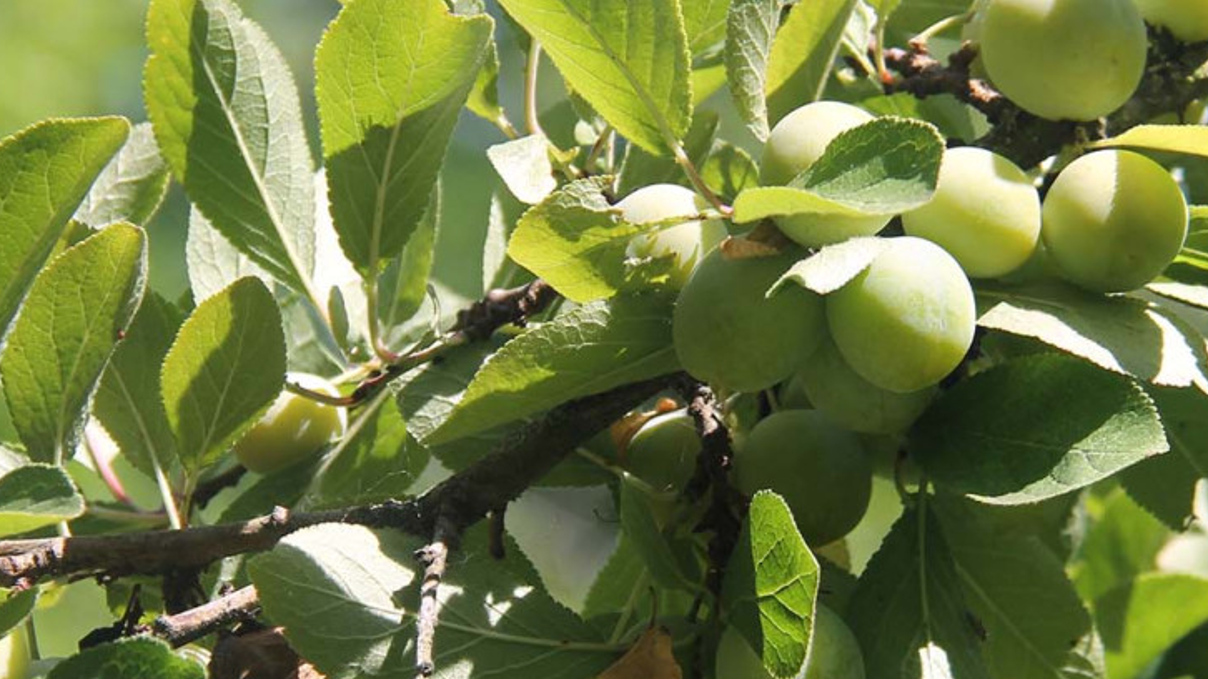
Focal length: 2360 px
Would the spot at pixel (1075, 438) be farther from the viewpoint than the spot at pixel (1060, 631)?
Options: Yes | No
No
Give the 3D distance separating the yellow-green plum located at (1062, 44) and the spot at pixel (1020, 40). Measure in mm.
6 mm
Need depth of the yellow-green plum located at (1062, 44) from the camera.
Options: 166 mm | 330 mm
330 mm
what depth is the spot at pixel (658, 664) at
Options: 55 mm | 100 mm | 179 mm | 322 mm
322 mm
